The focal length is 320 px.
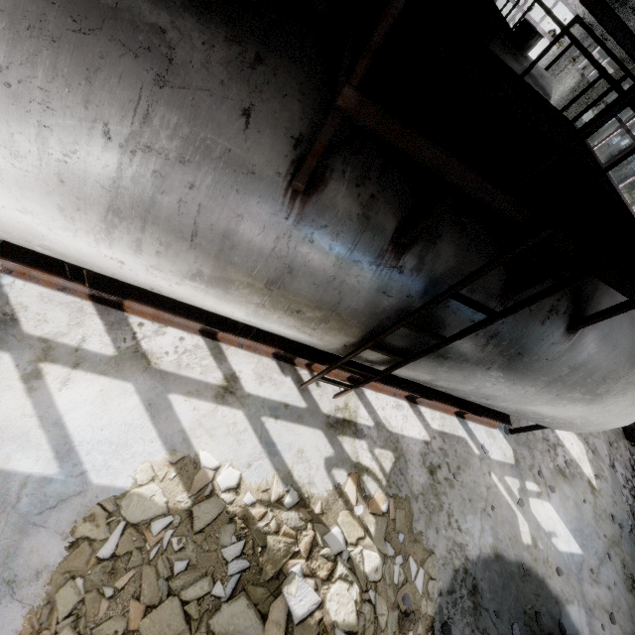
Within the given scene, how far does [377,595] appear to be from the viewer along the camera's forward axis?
12.7 feet

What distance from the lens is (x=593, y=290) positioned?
3658 mm

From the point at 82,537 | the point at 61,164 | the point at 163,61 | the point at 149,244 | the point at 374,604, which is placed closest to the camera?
the point at 163,61

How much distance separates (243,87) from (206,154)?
0.53m

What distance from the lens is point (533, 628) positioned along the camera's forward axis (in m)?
5.21

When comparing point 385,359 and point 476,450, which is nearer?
point 385,359

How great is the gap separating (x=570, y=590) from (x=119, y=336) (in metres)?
8.96

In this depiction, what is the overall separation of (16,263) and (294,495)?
14.8 feet

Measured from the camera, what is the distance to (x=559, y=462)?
7.45 m

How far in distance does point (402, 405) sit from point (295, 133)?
5.01 metres

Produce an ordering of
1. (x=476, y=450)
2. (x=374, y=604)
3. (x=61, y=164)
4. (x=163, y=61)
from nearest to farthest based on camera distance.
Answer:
(x=163, y=61) → (x=61, y=164) → (x=374, y=604) → (x=476, y=450)

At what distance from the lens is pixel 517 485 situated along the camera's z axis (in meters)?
6.49

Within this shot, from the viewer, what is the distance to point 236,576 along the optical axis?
11.0 feet

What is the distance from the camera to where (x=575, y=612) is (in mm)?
5754

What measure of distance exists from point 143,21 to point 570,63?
23855 millimetres

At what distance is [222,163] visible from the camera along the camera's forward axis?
2.37m

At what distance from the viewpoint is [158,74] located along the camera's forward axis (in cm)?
211

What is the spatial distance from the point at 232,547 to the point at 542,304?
172 inches

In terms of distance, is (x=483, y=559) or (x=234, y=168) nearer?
(x=234, y=168)

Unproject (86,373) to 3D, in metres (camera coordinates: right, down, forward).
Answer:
(-2.84, 0.69, 3.91)

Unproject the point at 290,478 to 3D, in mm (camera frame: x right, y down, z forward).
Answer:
(-384, 2271, 4473)

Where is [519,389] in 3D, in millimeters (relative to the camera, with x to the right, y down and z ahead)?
(2747, 979, 4320)

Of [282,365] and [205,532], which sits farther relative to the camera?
[282,365]
